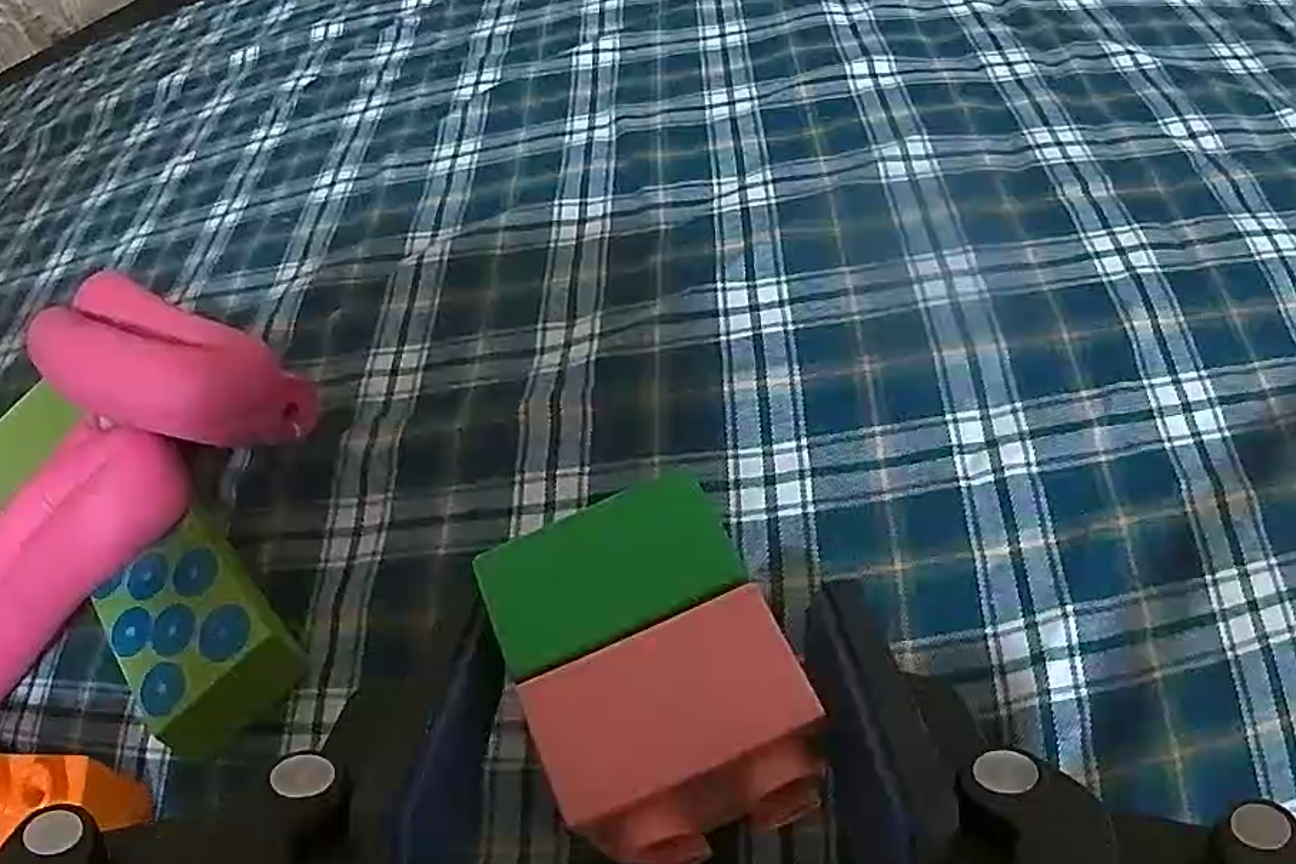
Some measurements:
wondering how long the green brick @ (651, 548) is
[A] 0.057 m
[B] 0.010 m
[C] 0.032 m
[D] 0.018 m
[C] 0.032 m
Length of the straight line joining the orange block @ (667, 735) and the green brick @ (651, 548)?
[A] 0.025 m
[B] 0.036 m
[A] 0.025 m
